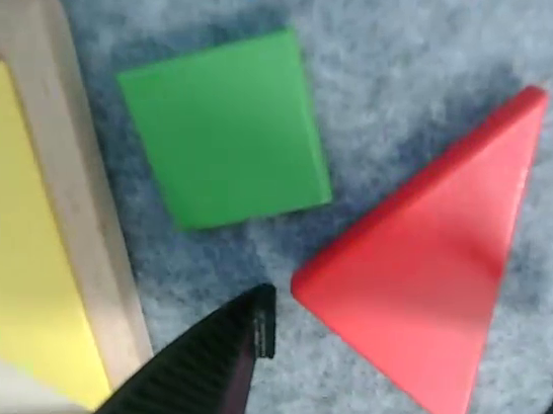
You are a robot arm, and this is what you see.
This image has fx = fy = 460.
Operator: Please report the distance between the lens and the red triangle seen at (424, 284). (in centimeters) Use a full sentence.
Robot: The distance between the lens and the red triangle seen at (424, 284) is 10.4 centimeters.
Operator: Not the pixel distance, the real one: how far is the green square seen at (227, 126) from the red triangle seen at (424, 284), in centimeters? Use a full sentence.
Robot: The segment joining the green square seen at (227, 126) and the red triangle seen at (424, 284) has a length of 5.7 centimeters.
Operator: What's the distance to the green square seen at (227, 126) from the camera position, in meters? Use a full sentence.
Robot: The camera is separated from the green square seen at (227, 126) by 0.091 meters.
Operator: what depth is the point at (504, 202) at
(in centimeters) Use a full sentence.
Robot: The point at (504, 202) is at a depth of 9.5 centimeters.
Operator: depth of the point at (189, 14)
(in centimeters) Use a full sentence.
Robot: The point at (189, 14) is at a depth of 9.3 centimeters.
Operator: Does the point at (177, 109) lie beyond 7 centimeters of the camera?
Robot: yes
